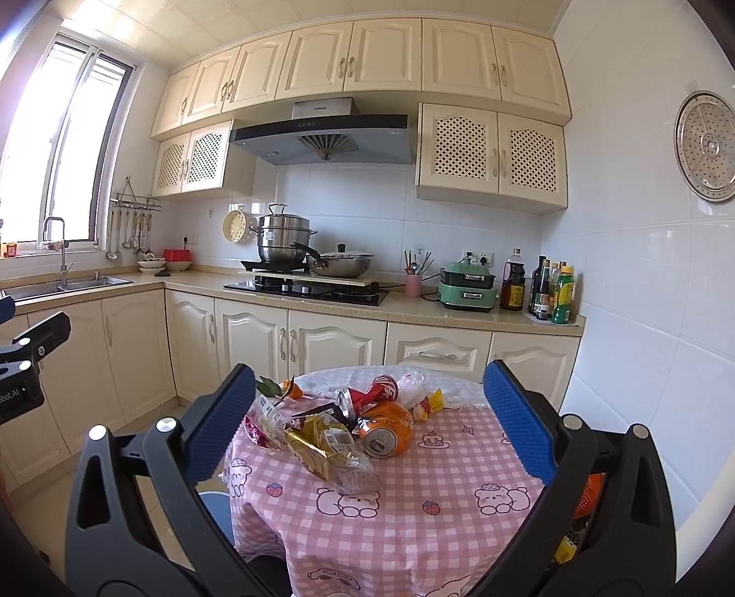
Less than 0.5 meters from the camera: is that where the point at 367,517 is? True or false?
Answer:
True.
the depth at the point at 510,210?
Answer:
1.45 meters.
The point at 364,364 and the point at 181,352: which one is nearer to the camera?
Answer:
The point at 364,364.
